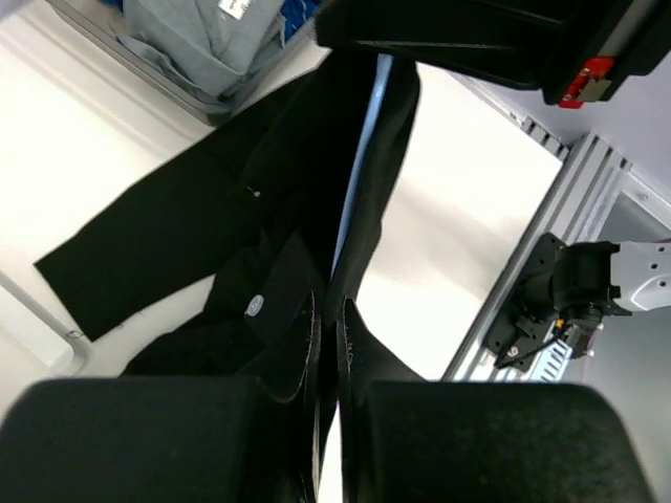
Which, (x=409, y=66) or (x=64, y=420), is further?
(x=409, y=66)

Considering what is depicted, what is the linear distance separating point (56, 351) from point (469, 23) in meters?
0.461

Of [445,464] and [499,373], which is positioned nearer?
[445,464]

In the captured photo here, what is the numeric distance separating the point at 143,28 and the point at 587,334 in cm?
66.4

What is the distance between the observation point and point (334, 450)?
459 millimetres

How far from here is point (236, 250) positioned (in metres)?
0.477

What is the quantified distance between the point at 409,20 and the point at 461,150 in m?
0.499

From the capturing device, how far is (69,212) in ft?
1.518

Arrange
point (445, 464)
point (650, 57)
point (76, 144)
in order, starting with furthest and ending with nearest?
point (76, 144) > point (650, 57) > point (445, 464)

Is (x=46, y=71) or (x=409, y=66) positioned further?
(x=46, y=71)

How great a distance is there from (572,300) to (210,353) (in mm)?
387

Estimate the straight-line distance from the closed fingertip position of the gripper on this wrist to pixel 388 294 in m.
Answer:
0.378

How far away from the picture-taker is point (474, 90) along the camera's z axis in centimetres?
63.4

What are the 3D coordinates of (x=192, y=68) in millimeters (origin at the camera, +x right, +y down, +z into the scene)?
(-153, -197, 428)

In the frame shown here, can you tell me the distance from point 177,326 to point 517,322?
16.54 inches

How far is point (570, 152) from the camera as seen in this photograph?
0.671m

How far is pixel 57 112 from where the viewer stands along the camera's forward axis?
0.488m

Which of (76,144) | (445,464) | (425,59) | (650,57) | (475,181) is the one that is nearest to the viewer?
(445,464)

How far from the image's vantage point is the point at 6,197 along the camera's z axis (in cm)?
45.3

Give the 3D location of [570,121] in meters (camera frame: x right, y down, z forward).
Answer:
(0.377, -0.217, 0.653)

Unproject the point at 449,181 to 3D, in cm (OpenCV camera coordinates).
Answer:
(15.9, -10.5, 58.1)

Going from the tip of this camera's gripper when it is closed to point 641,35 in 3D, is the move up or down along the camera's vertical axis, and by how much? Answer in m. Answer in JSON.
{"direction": "up", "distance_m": 0.080}

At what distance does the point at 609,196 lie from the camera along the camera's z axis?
630 mm

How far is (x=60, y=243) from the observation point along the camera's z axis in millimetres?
452

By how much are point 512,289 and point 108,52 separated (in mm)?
610

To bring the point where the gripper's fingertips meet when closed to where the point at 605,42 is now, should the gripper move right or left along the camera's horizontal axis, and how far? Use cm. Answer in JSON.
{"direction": "right", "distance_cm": 7.8}

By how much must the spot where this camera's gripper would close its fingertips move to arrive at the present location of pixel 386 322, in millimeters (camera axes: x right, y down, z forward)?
(63, 64, 361)
